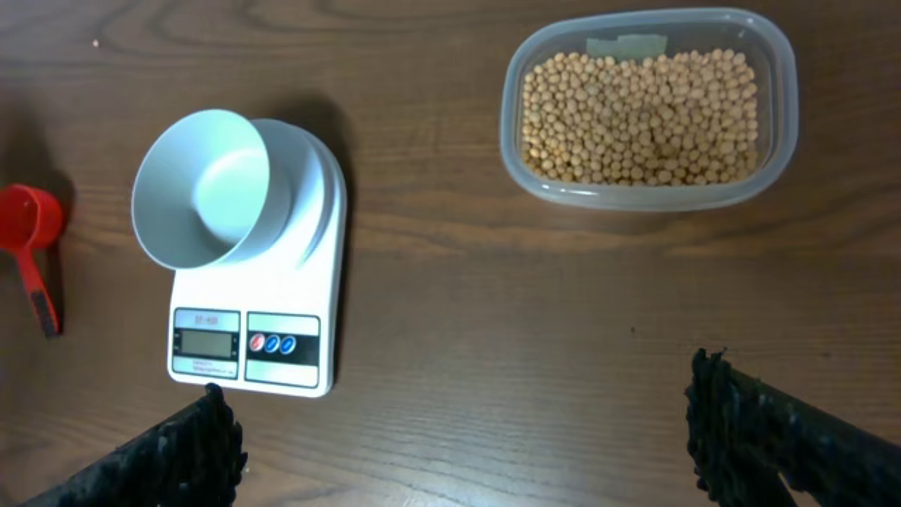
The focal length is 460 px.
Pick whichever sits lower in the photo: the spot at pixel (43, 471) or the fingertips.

The spot at pixel (43, 471).

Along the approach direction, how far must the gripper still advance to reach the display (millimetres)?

Around 238 millimetres.

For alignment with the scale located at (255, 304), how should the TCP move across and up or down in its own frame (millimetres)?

155 millimetres left / 120 millimetres down.

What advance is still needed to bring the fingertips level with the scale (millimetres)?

Around 242 millimetres.

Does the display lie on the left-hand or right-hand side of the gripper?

Left.

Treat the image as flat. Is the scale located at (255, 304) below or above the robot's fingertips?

Above.

